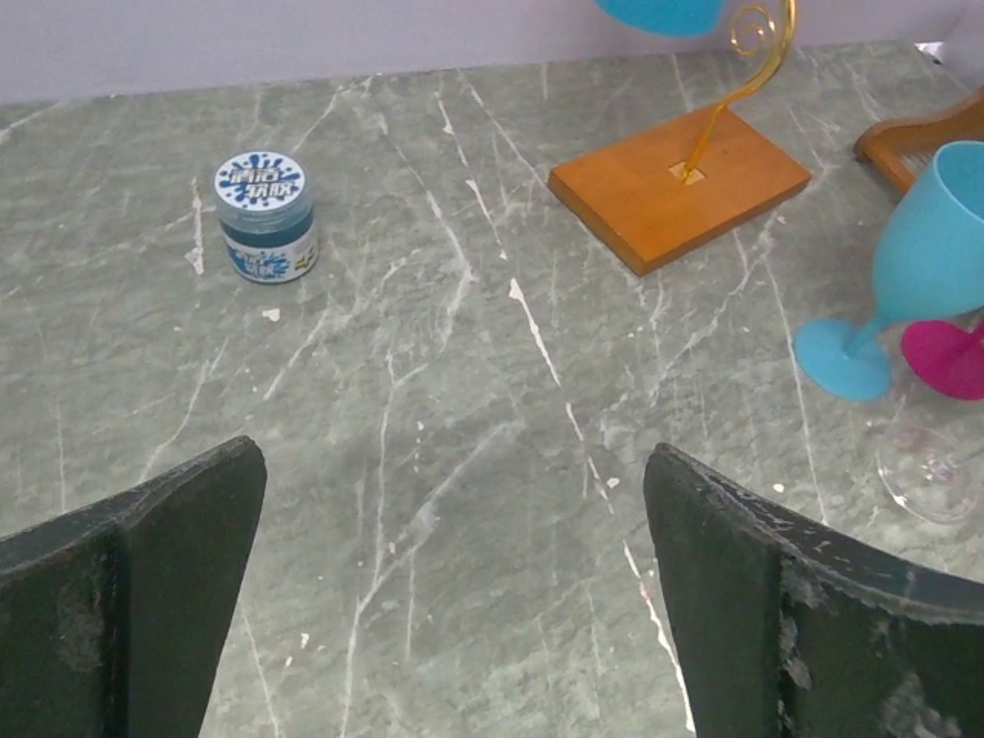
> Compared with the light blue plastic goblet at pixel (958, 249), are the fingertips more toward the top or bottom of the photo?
bottom
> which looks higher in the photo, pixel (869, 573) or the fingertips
the fingertips
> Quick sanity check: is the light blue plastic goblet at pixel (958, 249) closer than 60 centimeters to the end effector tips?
yes
